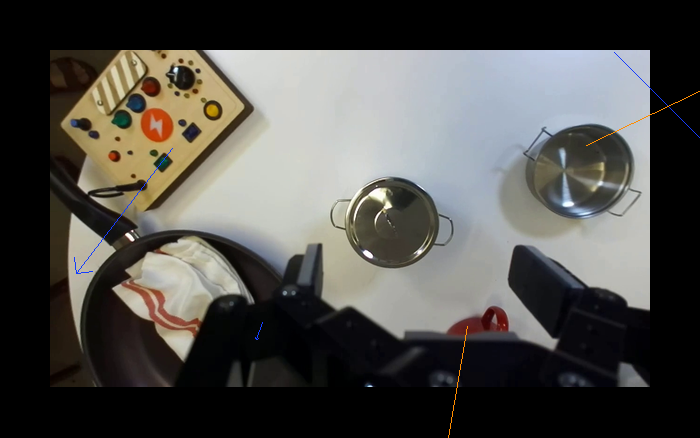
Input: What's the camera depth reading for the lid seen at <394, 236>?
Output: Approximately 14.3 inches
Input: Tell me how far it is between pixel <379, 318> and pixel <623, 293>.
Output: Approximately 11.8 inches
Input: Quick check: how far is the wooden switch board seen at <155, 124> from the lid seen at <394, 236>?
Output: Approximately 12.8 inches
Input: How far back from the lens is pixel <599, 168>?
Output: Approximately 14.9 inches
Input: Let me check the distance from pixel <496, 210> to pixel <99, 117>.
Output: Approximately 20.2 inches
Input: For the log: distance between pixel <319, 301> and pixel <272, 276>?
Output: Approximately 14.7 inches
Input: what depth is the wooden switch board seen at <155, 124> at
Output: Approximately 16.9 inches
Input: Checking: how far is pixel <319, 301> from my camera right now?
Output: Approximately 4.4 inches
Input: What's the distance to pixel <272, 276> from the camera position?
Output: Approximately 18.4 inches
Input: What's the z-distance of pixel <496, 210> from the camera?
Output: Approximately 16.4 inches
